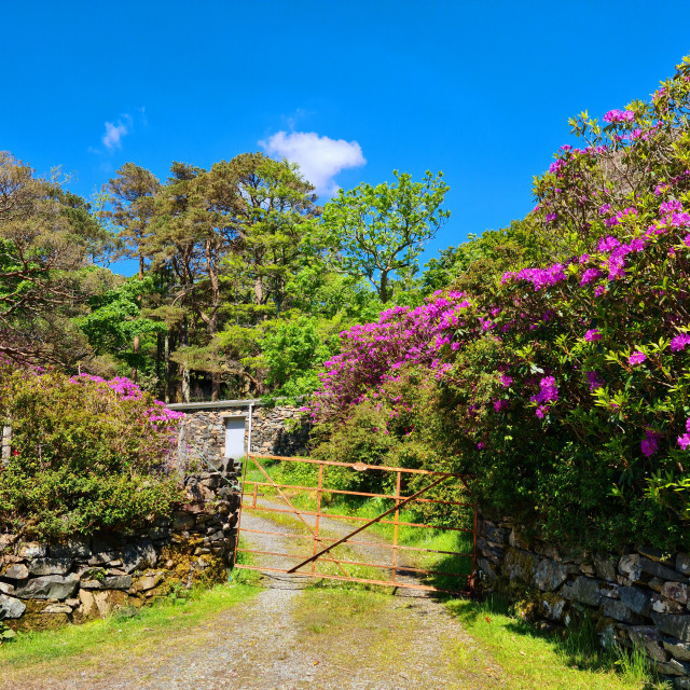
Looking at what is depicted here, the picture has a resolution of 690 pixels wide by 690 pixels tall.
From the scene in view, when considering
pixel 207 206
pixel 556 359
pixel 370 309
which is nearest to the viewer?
pixel 556 359

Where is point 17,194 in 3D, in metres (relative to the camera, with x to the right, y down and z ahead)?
(-6.66, -3.06, 10.68)

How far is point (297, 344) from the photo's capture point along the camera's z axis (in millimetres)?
19734

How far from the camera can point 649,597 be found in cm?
457

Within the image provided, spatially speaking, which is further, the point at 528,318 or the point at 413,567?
the point at 413,567

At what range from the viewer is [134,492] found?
6.33 m

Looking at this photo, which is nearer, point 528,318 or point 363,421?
point 528,318

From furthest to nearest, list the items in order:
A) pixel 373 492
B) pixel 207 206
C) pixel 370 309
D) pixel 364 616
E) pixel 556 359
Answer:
pixel 207 206 > pixel 370 309 > pixel 373 492 > pixel 364 616 > pixel 556 359

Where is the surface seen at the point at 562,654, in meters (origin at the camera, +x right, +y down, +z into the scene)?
(2.10, 2.99, 5.07)

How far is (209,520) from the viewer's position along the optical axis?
7.53m

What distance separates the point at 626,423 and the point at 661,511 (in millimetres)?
791

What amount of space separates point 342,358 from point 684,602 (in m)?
12.7

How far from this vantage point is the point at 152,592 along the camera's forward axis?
257 inches

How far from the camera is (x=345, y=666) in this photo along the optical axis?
5129mm

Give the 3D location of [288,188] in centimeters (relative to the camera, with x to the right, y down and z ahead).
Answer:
(-315, -873, 2922)

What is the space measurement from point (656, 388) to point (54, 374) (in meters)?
7.29

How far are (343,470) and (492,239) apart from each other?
1435cm

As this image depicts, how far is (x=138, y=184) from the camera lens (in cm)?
3331

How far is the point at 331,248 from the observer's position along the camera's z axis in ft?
88.1

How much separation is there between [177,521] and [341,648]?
9.11 ft

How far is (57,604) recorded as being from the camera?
5719 mm

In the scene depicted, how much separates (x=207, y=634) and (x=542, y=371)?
4.59 meters

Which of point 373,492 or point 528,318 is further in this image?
point 373,492
